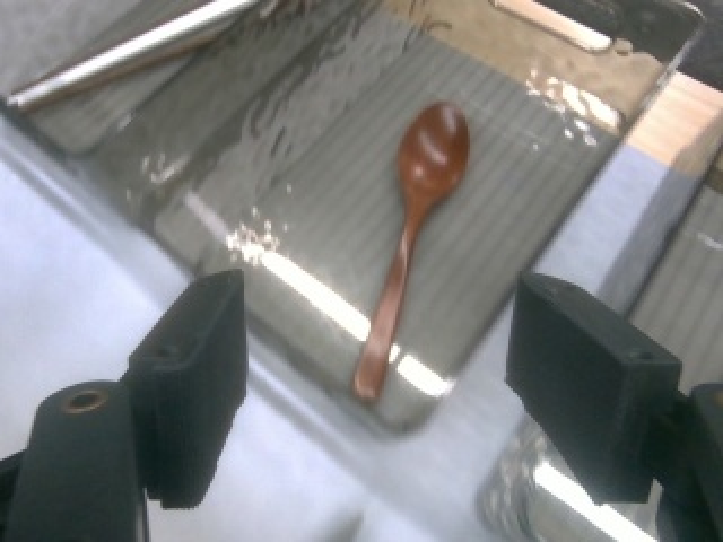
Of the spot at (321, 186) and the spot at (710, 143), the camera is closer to the spot at (710, 143).
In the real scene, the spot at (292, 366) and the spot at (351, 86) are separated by 19 centimetres, point to point.
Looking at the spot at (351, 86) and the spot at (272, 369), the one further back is the spot at (351, 86).
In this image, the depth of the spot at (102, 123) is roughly 32 centimetres.
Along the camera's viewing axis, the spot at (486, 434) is 25 centimetres out.
